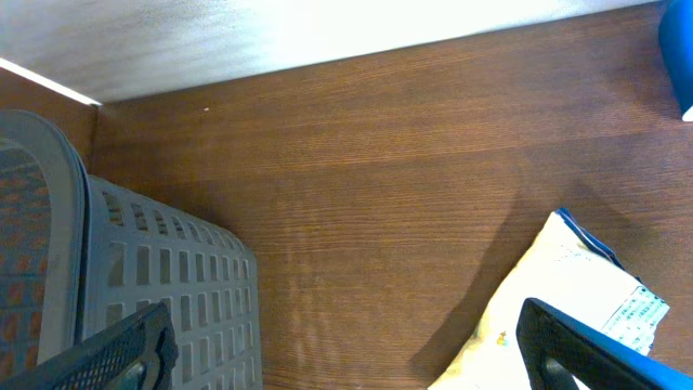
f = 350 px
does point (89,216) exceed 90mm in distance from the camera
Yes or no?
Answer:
yes
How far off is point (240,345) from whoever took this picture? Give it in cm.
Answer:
38.2cm
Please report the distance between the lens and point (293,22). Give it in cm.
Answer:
41.3cm
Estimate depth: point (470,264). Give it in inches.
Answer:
15.2in
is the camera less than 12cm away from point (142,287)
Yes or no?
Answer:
no
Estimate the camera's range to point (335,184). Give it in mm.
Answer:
447mm
